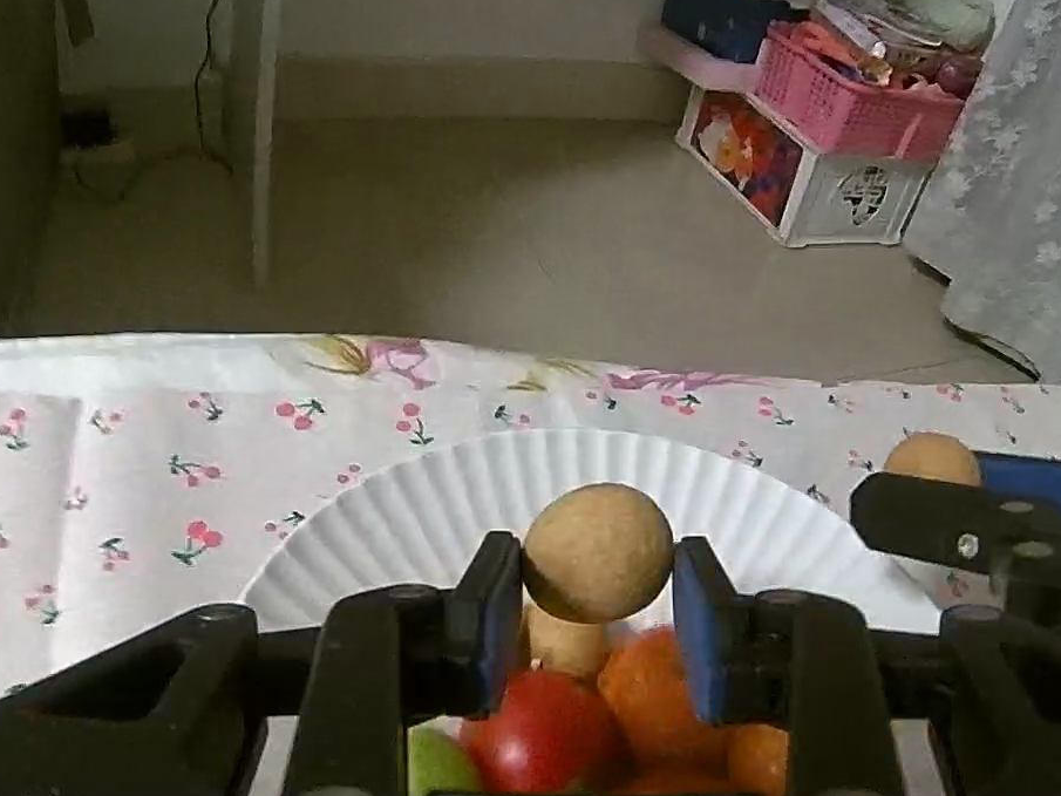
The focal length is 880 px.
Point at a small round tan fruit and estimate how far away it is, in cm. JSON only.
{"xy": [598, 550], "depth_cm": 14.5}
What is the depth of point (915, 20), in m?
1.089
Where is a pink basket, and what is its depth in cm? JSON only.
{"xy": [832, 111], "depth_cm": 106.6}
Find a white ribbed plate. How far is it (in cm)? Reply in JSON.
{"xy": [416, 524], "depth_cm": 23.8}
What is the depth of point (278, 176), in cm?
103.3
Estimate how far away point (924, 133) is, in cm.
111.0
